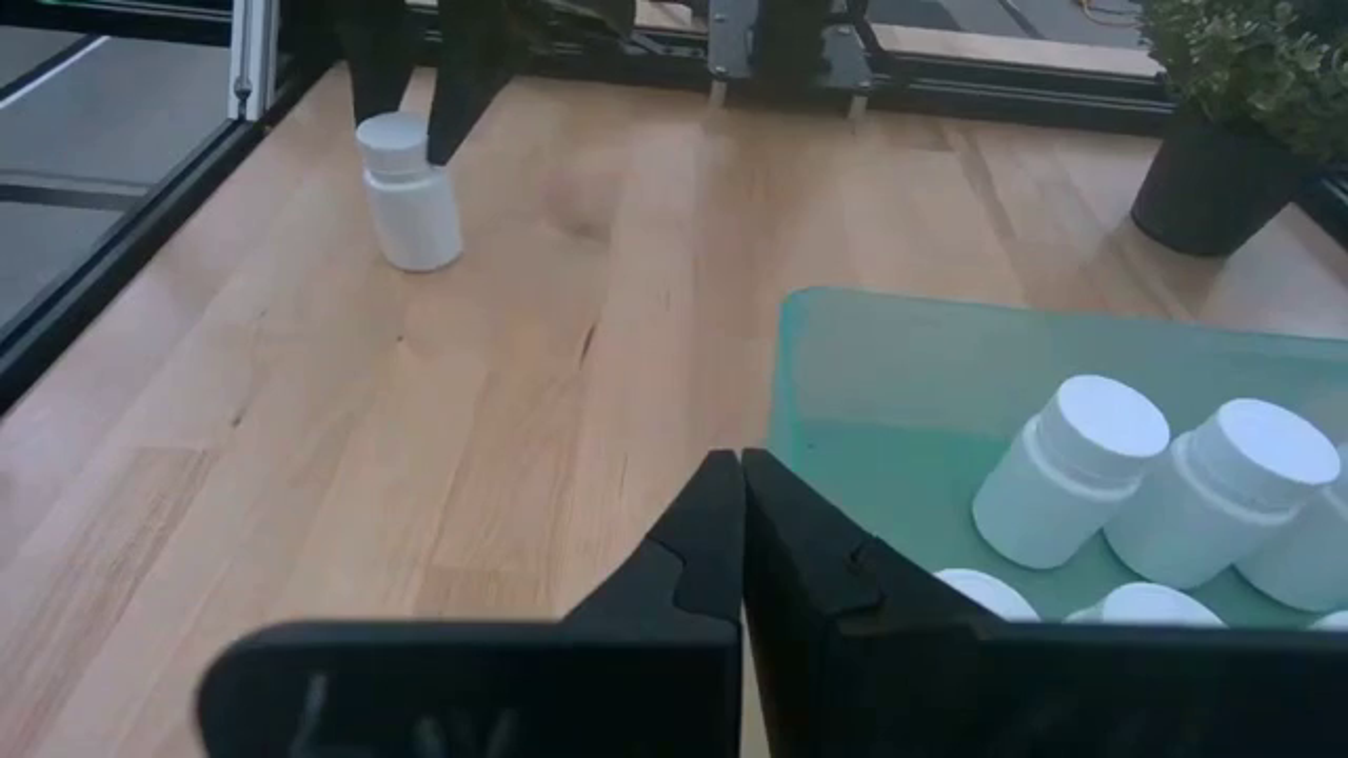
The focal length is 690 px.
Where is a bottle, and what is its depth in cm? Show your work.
Pixel: (1064, 481)
Opposite edges: (997, 551), (1138, 394)
Apparent span = √((1138 − 997)² + (551 − 394)²) = 211 px
True span ≈ 7.6 cm
Distance from the camera = focal length × true span ÷ apparent span = 690 × 7.6 ÷ 211 = 24.9 cm
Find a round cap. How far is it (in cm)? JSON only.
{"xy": [1260, 453], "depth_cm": 21.9}
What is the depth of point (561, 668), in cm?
3.4
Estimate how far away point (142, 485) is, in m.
0.26
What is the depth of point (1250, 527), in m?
0.23
